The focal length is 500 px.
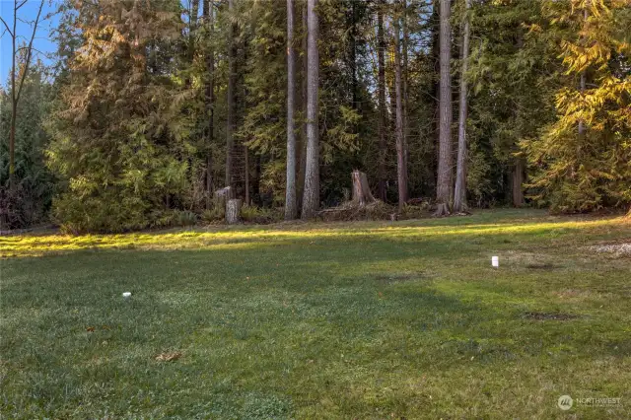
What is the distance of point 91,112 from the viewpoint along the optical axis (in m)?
19.7

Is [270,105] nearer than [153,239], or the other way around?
[153,239]

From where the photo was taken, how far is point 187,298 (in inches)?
263

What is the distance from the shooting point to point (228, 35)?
80.3ft

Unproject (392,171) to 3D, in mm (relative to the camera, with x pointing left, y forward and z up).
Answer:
(-4053, 26156, 2039)

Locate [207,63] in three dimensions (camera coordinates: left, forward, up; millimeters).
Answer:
(5690, 26328, 7717)

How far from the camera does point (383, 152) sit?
82.2 ft

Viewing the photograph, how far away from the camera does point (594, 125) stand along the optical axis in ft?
50.6

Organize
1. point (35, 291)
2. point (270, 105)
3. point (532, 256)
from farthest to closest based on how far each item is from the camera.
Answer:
point (270, 105), point (532, 256), point (35, 291)

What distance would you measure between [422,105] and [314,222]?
1065 cm

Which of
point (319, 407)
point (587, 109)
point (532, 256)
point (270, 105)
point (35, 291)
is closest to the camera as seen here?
point (319, 407)

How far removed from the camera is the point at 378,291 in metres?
6.71

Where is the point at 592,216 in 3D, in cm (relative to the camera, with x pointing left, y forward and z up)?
(-866, 1565, -20)

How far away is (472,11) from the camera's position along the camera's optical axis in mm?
19578

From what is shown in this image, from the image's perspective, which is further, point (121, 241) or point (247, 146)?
point (247, 146)

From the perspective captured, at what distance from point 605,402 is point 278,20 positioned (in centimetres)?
2212

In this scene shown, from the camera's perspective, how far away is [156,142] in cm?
2058

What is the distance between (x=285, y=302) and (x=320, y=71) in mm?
19369

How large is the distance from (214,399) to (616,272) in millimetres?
6467

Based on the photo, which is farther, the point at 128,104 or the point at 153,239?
the point at 128,104

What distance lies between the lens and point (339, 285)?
728 cm

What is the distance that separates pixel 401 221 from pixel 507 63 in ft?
27.1

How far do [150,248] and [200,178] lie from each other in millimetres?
10017
